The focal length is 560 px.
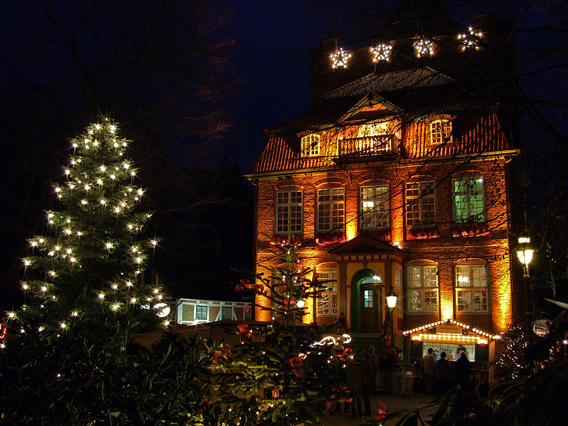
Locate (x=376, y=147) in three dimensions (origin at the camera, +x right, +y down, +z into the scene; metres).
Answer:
(1.01, -0.72, 6.11)

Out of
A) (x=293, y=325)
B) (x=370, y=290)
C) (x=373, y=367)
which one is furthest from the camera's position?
(x=370, y=290)

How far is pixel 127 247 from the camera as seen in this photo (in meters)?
15.1

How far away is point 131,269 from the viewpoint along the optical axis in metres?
15.1

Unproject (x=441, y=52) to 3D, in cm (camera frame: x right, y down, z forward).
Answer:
(495, -504, 1752)

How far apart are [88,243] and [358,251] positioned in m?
12.3

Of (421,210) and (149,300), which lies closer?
(149,300)

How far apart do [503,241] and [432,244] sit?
9.36 ft

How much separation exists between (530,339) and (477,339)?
60.6 feet

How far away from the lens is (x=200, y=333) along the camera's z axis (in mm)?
11229

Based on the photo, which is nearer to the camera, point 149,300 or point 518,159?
point 518,159

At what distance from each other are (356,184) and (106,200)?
42.0 feet

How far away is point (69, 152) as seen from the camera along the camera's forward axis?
69.1 ft

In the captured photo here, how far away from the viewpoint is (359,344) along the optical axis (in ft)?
73.1

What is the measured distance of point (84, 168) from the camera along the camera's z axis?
14986mm

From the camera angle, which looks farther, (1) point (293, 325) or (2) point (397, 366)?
(2) point (397, 366)

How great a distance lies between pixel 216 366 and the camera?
6.67m

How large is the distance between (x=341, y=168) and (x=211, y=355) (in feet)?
11.7

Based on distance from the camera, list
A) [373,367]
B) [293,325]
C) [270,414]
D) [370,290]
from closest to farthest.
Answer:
[270,414]
[293,325]
[373,367]
[370,290]

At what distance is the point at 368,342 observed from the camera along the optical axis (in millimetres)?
22261

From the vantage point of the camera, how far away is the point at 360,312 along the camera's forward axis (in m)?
24.1

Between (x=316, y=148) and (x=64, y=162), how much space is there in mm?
16725

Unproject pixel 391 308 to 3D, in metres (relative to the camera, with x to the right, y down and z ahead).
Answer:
(3.85, 3.42, 20.04)
